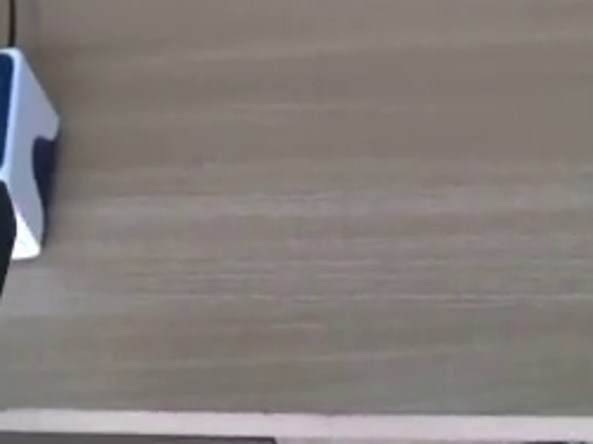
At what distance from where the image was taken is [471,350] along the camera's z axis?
0.396m

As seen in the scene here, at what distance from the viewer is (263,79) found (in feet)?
1.729

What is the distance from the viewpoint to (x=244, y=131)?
0.499 m

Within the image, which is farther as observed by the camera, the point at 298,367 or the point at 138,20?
the point at 138,20

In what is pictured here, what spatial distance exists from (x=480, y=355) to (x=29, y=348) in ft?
0.784

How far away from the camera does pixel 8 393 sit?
1.302 feet

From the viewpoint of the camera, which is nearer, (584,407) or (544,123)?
(584,407)

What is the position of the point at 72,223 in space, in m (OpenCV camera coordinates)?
(-0.136, 0.001, 0.461)

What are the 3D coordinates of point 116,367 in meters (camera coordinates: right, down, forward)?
(-0.095, 0.077, 0.401)

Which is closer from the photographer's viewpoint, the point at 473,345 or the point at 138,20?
the point at 473,345

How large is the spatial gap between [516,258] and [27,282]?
276 mm

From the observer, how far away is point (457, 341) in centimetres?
40.0

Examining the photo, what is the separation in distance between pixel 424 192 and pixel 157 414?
0.199m

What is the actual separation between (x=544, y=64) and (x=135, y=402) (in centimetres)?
33.8

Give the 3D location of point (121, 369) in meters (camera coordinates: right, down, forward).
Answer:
(-0.092, 0.078, 0.400)

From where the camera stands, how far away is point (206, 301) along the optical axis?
42.3 cm

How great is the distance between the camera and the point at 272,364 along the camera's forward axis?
0.398 meters

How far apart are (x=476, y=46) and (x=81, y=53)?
27.9cm

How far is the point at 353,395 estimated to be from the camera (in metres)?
0.386

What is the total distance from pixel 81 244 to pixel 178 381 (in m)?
0.111

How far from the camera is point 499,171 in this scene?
0.464 meters
